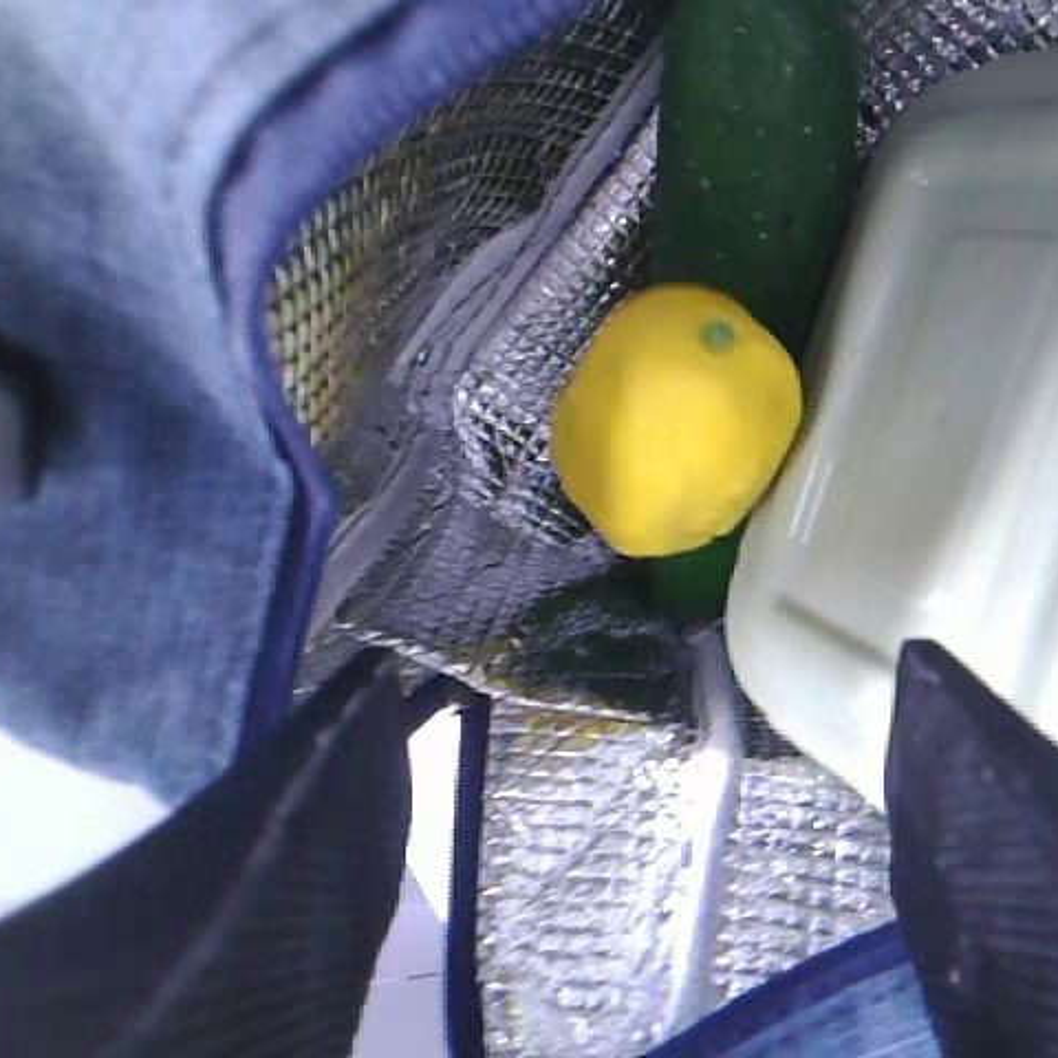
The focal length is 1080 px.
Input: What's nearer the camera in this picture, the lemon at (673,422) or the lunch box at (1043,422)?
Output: lunch box
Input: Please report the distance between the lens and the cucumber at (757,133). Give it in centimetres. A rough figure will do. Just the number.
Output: 21
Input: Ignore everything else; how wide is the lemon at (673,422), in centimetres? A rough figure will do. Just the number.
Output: 5
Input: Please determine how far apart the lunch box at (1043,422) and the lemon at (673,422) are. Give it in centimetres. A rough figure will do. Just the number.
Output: 7
